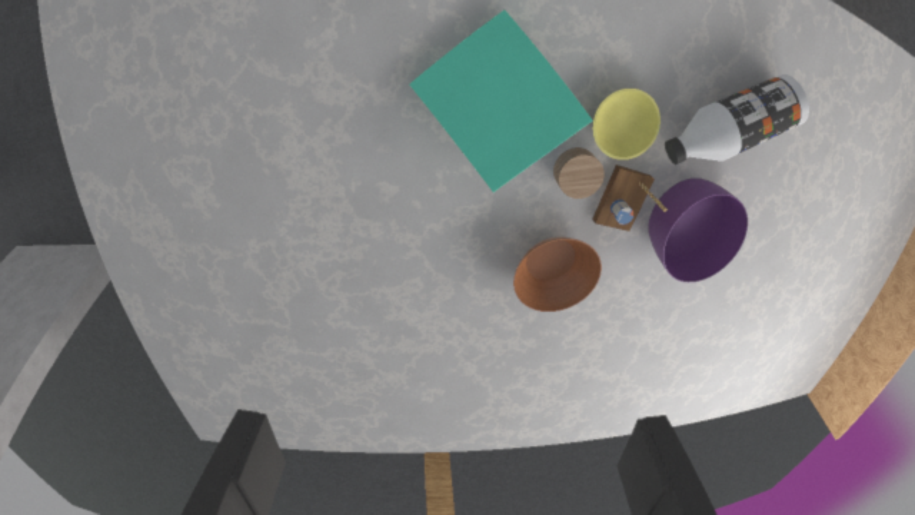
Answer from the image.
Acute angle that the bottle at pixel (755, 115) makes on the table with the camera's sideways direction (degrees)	26 deg
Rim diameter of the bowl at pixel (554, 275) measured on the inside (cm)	11.2 cm
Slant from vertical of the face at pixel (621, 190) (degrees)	90 deg
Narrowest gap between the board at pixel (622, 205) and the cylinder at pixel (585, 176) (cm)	2.1 cm
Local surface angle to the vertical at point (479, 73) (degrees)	66 deg
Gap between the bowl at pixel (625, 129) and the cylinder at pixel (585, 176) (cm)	1.0 cm
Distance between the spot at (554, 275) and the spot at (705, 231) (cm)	23.7 cm
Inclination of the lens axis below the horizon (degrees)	55 deg
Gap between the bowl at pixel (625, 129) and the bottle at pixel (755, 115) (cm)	1.2 cm
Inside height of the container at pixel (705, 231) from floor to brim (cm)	5.6 cm
